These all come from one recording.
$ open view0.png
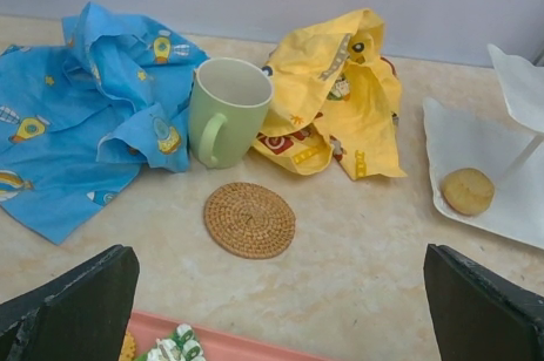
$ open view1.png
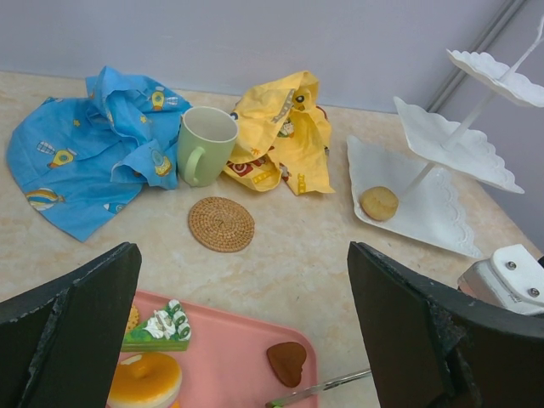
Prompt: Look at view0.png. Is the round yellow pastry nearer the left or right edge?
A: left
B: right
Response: B

